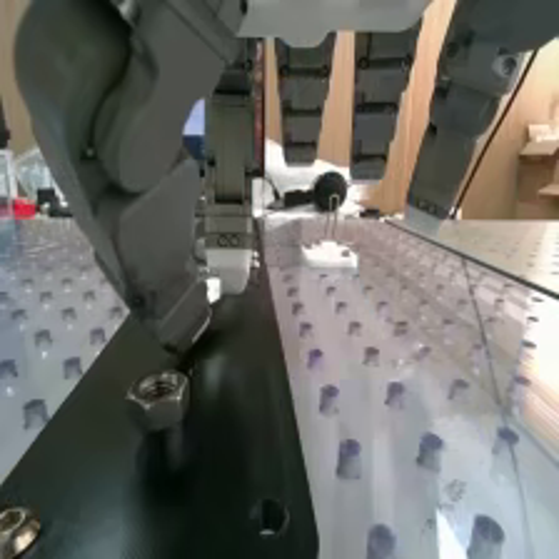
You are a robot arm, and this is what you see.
will need to grip the hex nut @ 155,400, how wide is it
(Unit: cm)
1.3 cm.
Where along the depth axis is the hex nut @ 155,400, counting from the camera?
Options: 7.6 cm | 1.7 cm | 3.6 cm | 0.8 cm
7.6 cm
